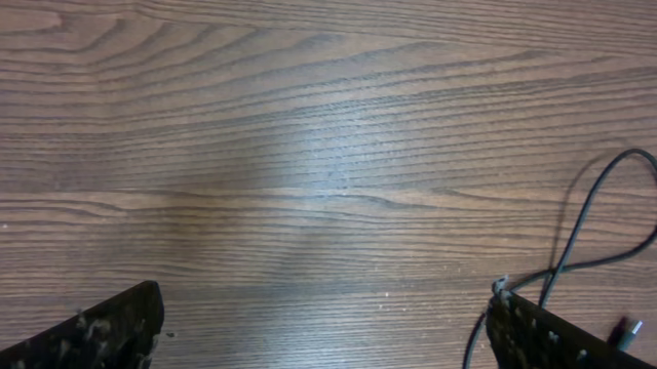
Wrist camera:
pixel 539,200 depth value ... 0.289 metres.
spatial distance pixel 613,265 to pixel 10,117 ... 0.496 metres.
measured depth of pixel 165,208 ... 0.239 metres.
pixel 10,117 depth (from camera) ... 0.222 metres.
